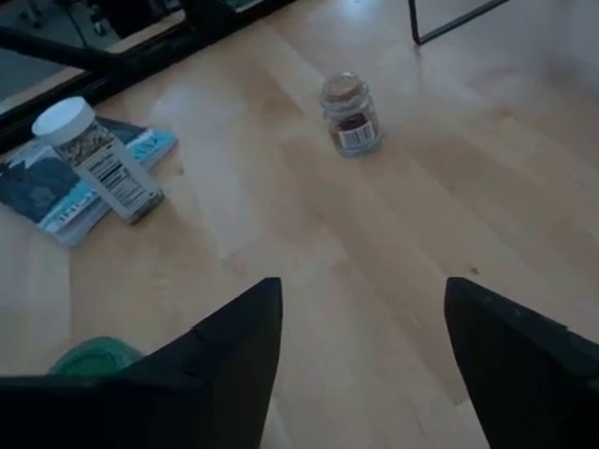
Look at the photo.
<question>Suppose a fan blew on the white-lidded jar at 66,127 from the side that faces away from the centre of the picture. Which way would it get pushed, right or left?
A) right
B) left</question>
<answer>A) right</answer>
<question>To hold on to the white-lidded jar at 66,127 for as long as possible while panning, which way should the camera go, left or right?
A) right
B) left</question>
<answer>B) left</answer>
